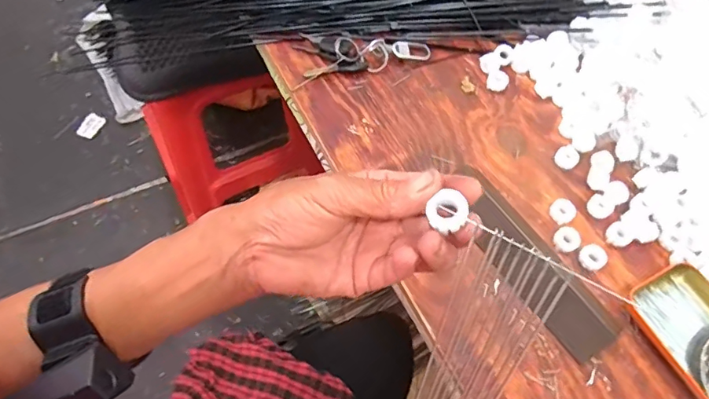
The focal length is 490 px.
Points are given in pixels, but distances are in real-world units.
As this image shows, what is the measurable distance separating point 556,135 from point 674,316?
0.202 metres

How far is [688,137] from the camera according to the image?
495 millimetres

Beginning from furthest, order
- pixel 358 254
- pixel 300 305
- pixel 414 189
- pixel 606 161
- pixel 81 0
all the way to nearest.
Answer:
pixel 81 0, pixel 300 305, pixel 606 161, pixel 358 254, pixel 414 189

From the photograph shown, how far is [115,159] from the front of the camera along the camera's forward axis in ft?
4.481

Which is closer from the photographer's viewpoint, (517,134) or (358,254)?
(358,254)

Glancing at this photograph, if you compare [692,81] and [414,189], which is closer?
[414,189]

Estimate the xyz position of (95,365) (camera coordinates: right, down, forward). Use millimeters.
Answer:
(-147, 94, 282)

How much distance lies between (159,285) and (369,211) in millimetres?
143

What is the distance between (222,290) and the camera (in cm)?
29.6

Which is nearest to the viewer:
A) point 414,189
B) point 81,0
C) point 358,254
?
point 414,189

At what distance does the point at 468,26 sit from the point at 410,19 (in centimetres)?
6.7

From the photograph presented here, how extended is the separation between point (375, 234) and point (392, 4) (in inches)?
14.20

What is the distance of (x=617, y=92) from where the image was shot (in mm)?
527

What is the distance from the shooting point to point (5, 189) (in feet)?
4.618

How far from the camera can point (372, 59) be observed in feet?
1.805

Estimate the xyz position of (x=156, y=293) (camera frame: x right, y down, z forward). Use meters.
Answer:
(-0.122, 0.058, 0.308)

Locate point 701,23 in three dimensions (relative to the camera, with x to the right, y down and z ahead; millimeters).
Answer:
(395, -200, 559)

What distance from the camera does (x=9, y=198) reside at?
1.405m

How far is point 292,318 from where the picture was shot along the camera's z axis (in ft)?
3.726

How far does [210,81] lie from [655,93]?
719 mm

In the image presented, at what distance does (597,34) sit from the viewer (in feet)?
1.823

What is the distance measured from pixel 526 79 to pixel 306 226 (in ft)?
1.253

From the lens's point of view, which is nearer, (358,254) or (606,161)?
(358,254)
